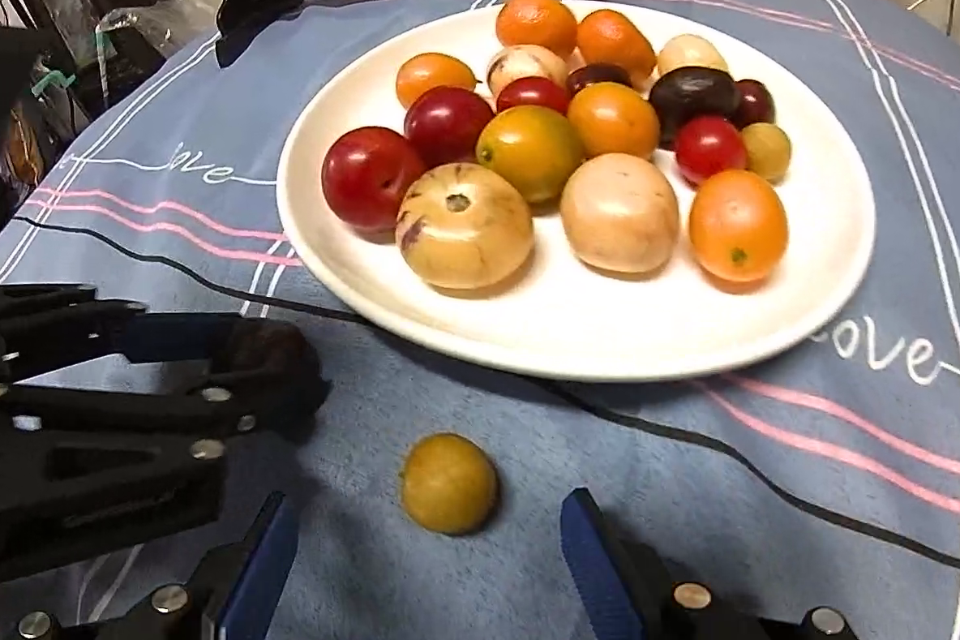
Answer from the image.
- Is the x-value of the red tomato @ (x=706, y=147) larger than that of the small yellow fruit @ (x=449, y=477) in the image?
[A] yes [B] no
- [A]
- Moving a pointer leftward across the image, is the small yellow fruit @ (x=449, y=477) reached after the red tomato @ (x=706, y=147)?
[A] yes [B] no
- [A]
